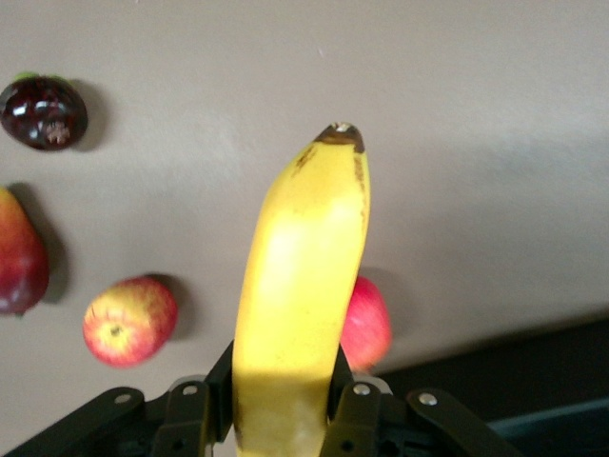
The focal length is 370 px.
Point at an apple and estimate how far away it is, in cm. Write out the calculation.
Position in the image: (129, 321)
Endpoints: (102, 293), (158, 349)
Apparent size = sqrt((158 - 102)^2 + (349 - 293)^2) = 79 px
Physical size: about 6.7 cm
Distance = focal length * physical size / apparent size = 370 * 6.7 / 79 = 31.4 cm
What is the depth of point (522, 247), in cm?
32.4
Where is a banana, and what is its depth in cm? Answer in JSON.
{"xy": [311, 228], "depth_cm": 10.7}
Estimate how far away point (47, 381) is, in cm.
39.5
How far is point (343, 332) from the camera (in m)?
0.278
